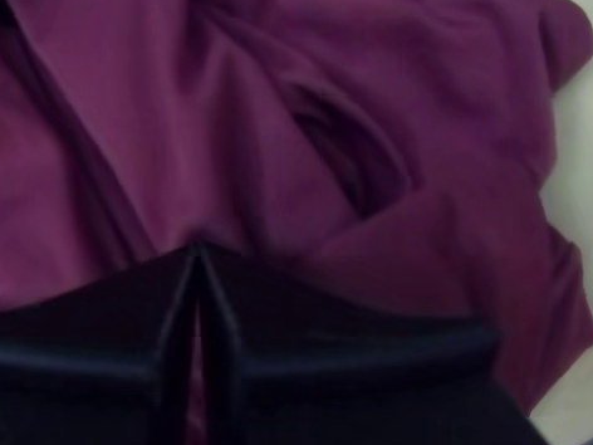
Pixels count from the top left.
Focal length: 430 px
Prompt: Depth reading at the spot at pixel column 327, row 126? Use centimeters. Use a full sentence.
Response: From where the picture was taken, the spot at pixel column 327, row 126 is about 13.7 centimetres away.

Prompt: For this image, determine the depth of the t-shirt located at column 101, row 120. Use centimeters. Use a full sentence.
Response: The z-distance from the camera to the t-shirt located at column 101, row 120 is 12.8 centimetres.

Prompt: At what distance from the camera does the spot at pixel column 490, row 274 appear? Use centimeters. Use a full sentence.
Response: Measured from the camera, the spot at pixel column 490, row 274 is 13.1 centimetres away.

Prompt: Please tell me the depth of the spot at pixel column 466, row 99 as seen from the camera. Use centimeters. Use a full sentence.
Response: From the viewpoint of this photo, the spot at pixel column 466, row 99 is 13.3 centimetres away.

